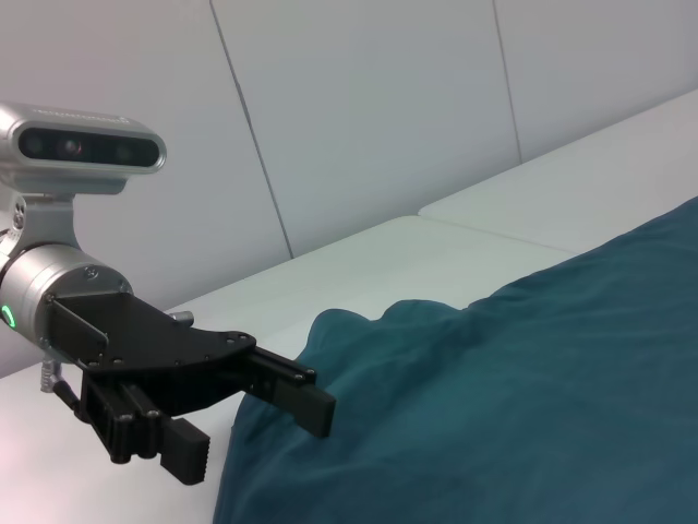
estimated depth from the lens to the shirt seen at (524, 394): 44.0 centimetres
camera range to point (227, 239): 88.2 centimetres
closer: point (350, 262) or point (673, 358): point (673, 358)
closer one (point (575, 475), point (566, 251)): point (575, 475)
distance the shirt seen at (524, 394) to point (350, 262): 38.8 centimetres
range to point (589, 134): 106.1 centimetres
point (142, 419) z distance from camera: 28.2 centimetres
